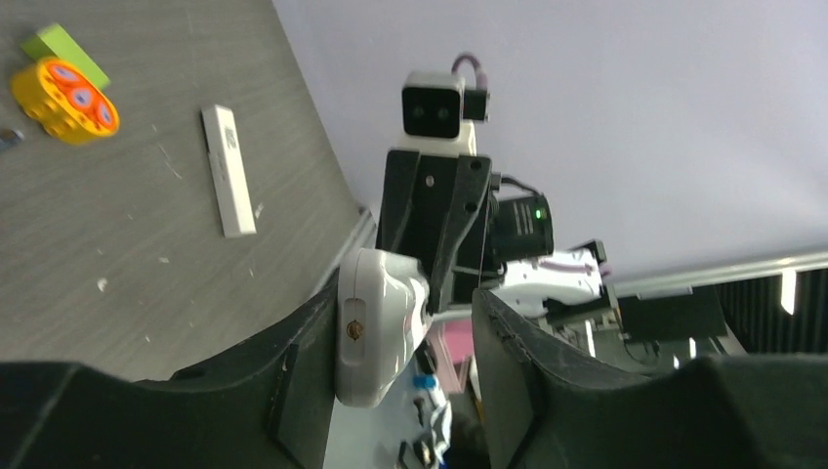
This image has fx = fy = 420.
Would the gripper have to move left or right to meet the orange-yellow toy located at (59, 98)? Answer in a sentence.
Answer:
The orange-yellow toy located at (59, 98) lies to the gripper's left.
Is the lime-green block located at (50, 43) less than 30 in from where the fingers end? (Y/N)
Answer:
Y.
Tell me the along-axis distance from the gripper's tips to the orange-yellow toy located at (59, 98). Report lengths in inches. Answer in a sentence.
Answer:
In the gripper's forward direction, the gap from the tips to the orange-yellow toy located at (59, 98) measures 8.0 in.
